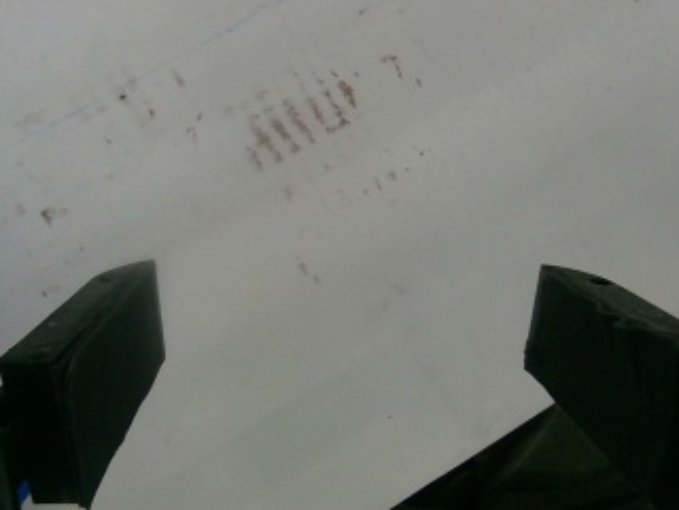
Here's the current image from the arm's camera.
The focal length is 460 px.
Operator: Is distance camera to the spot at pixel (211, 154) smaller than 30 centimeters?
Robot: Yep.
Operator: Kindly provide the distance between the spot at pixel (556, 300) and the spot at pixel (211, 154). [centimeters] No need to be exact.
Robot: 21
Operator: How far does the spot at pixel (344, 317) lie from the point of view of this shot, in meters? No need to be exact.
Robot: 0.28
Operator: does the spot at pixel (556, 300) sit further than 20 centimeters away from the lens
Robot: Nope.
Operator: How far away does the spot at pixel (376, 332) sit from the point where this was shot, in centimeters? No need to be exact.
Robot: 28
